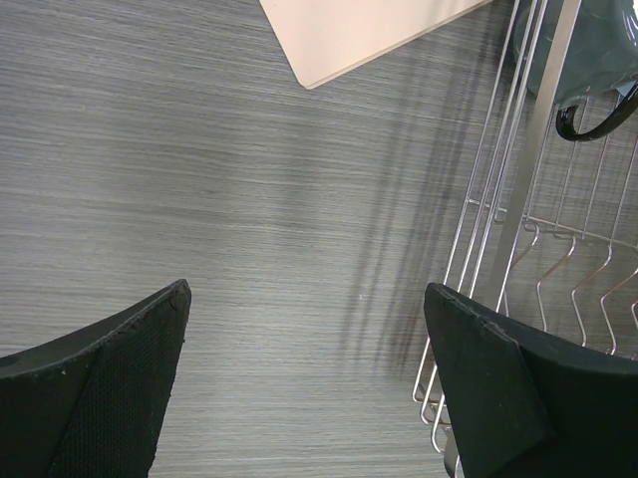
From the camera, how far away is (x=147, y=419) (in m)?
0.109

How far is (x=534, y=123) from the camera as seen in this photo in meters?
0.228

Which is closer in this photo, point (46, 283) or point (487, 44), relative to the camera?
point (46, 283)

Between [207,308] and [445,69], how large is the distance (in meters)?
0.274

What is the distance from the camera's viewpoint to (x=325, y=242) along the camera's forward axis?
0.318m

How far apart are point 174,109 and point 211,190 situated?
65 mm

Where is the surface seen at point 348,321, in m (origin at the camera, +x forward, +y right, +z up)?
(0.329, 0.024, -0.067)

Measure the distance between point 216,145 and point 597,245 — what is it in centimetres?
36.0

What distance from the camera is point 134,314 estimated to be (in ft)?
0.355

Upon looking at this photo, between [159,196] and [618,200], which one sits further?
[618,200]

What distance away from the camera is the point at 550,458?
0.246ft

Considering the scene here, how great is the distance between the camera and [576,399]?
0.214ft

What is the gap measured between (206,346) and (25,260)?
143 mm

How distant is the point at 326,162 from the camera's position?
1.022ft

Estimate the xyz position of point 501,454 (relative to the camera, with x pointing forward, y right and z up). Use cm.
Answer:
(9.1, 4.3, -5.0)

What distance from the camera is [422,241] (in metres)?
0.335

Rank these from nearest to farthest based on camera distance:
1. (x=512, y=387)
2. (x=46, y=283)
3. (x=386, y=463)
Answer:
(x=512, y=387)
(x=46, y=283)
(x=386, y=463)
